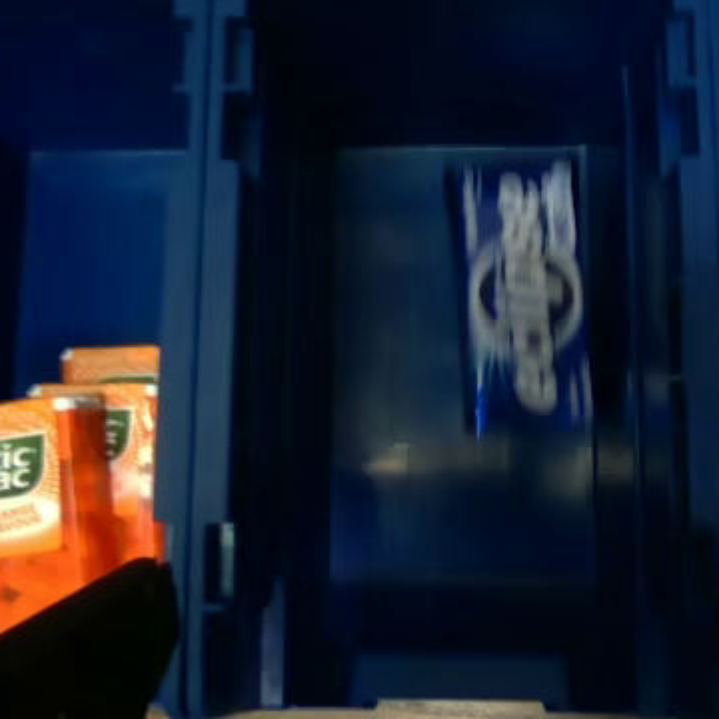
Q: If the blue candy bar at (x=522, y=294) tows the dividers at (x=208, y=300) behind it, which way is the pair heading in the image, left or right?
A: right
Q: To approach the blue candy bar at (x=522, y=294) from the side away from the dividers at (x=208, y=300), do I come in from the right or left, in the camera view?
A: right
